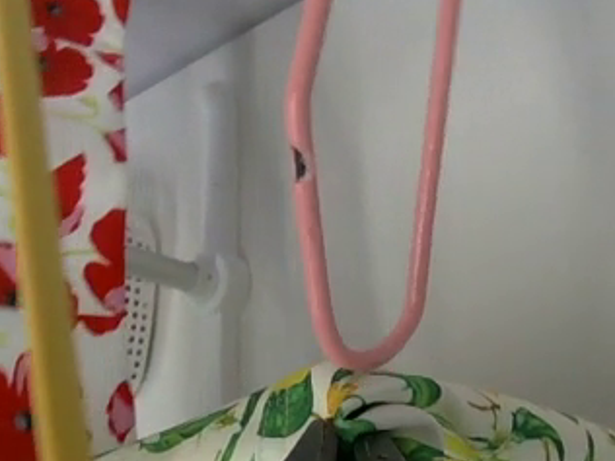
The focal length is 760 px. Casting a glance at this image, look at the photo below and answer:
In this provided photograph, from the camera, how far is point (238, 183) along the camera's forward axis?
2.198 feet

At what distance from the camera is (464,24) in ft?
1.777

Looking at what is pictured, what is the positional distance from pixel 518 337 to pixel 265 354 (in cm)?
22.1

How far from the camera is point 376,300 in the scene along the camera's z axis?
530mm

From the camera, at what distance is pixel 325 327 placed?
0.541m

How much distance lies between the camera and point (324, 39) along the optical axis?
0.637 metres

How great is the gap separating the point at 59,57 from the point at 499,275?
297 mm

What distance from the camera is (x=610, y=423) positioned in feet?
1.308

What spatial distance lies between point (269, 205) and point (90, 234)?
0.831ft

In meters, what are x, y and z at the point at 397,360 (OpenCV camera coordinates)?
(0.061, 0.090, 0.509)

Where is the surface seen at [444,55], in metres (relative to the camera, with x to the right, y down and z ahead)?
(0.095, -0.122, 0.537)

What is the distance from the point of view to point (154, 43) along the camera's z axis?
30.47 inches

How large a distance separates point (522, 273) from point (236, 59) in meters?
0.368

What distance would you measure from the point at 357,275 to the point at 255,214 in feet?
0.432

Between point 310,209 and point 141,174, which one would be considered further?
point 141,174

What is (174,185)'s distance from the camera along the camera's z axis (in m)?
0.731

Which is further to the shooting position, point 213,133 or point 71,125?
point 213,133

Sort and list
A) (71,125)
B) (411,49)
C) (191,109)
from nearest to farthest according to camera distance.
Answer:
(71,125)
(411,49)
(191,109)

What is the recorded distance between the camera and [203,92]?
2.322 feet

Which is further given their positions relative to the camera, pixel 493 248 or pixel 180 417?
pixel 180 417

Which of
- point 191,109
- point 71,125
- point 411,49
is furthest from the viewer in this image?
point 191,109

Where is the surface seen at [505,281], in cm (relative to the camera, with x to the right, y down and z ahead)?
(12.3, 3.1, 46.6)

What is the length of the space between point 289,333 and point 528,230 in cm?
21.0
